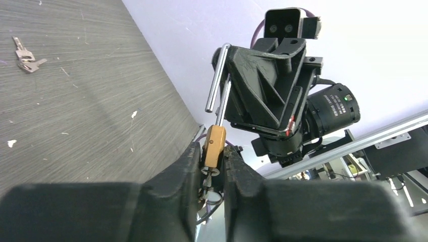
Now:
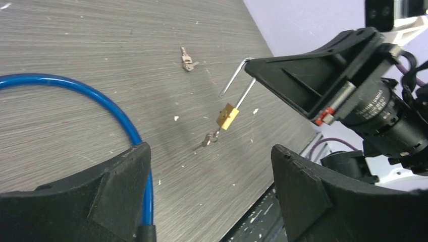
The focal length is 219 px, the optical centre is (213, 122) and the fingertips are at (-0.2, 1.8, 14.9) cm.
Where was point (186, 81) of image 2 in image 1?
[27, 87]
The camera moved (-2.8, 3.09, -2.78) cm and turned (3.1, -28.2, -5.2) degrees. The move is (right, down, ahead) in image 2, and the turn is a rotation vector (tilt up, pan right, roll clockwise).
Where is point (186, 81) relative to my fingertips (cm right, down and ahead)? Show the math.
In image 1: (27, 87)
Lens distortion: small, but the point shifts too little to triangulate reliably
Depth by eye ≈ 39.8 cm
Right of the camera = (x - centre x) × depth / focal length = (186 - 213) × 39.8 / 219 = -4.9 cm
Down from the camera = (y - centre y) × depth / focal length = (81 - 122) × 39.8 / 219 = -7.5 cm
From the fingertips = (right, down, depth) - fingertips = (-4.9, -7.5, 39.8) - (-0.2, 1.8, 14.9) = (-4.7, -9.3, 24.9) cm
If I closed now, would that point be between the fingertips? no
